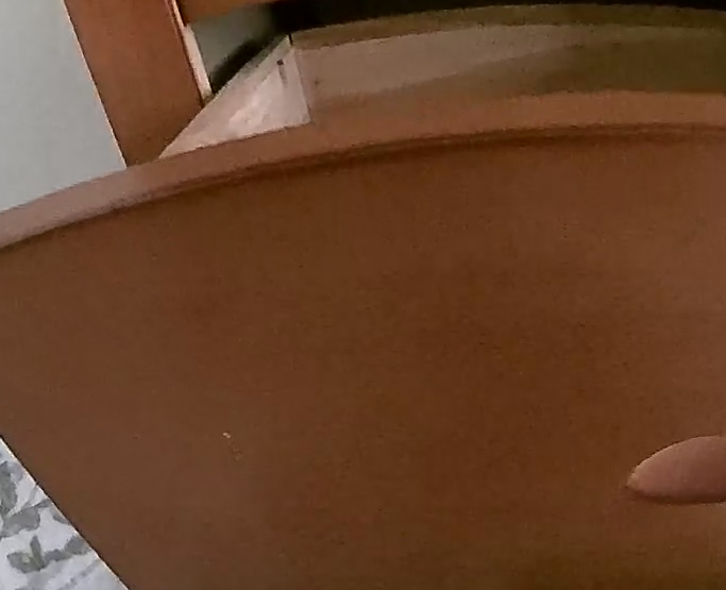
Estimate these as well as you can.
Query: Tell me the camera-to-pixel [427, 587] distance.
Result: 5.9 in
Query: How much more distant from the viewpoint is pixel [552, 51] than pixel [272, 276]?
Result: 10.2 in
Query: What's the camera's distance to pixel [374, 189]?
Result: 3.7 in
